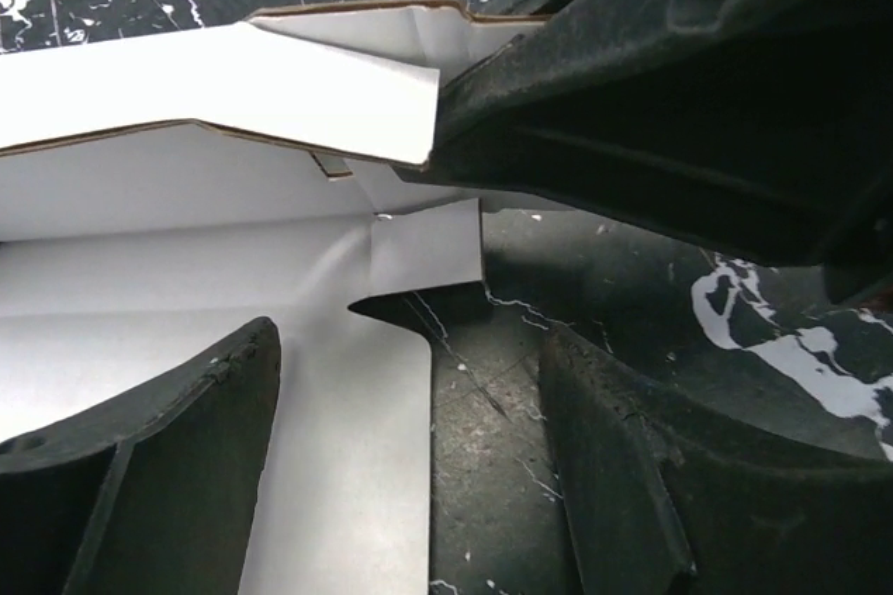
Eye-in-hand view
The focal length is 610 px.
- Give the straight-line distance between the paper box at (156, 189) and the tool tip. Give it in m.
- 0.075 m.
